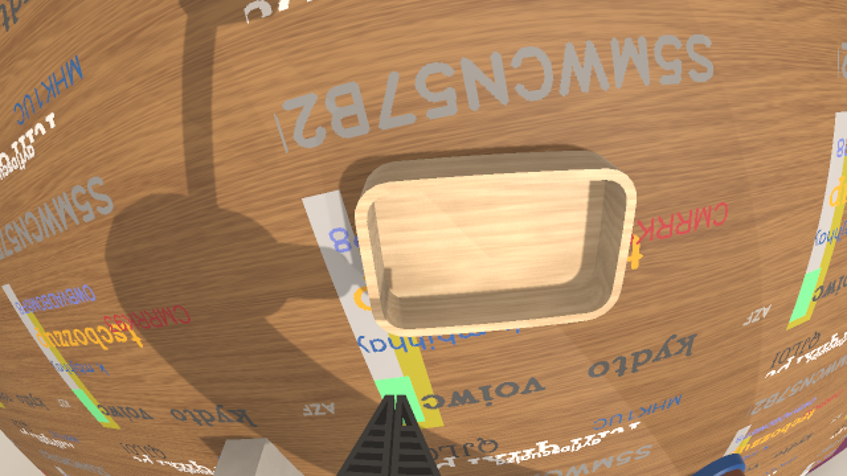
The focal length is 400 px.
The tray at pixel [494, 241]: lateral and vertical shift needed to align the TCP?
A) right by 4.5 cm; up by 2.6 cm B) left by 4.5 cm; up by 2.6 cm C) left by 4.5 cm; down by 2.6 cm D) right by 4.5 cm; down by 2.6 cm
A) right by 4.5 cm; up by 2.6 cm
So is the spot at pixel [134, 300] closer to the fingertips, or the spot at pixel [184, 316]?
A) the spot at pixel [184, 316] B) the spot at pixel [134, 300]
A) the spot at pixel [184, 316]
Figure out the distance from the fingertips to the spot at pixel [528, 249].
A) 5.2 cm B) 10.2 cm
B) 10.2 cm
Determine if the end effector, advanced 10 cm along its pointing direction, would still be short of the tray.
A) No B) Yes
A) No
